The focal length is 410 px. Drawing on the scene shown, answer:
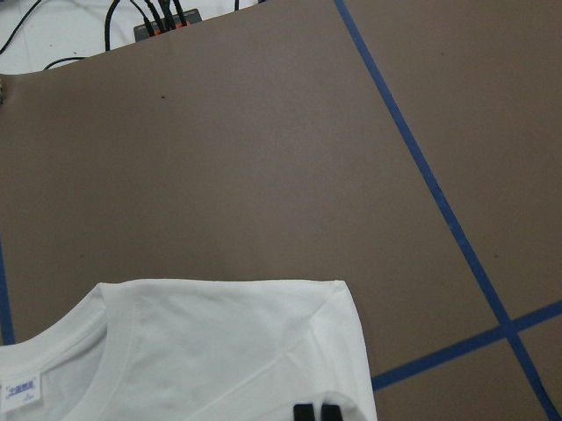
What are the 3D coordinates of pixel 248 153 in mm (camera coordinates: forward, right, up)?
(396, -33, 54)

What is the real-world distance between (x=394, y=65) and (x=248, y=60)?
15.3 cm

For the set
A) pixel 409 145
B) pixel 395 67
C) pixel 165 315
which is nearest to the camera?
pixel 165 315

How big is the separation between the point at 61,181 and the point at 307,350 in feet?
0.92

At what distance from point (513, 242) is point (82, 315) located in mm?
382

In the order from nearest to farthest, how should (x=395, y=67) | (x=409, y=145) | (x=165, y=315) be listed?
(x=165, y=315), (x=409, y=145), (x=395, y=67)

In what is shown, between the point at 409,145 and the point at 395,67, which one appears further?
the point at 395,67

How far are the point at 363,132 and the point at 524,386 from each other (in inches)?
10.06

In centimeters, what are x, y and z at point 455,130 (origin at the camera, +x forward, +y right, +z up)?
(39.6, 16.9, 7.7)

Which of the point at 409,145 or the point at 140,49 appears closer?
the point at 409,145

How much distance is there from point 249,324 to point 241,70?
259mm

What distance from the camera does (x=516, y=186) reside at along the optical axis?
1.230 ft

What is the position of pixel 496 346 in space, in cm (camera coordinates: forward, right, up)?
(33.0, 17.5, -11.2)

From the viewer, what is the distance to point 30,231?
37.8 cm

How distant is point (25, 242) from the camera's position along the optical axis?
1.227 feet

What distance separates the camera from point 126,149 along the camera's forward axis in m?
0.40

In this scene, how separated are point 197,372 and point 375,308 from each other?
0.16m

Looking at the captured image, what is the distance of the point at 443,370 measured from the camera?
12.81 inches

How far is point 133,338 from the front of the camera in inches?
13.45

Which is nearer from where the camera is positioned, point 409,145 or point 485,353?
point 485,353

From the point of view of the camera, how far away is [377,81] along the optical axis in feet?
1.37

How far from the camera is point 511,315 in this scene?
1.108 feet

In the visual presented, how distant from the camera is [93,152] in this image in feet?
1.32
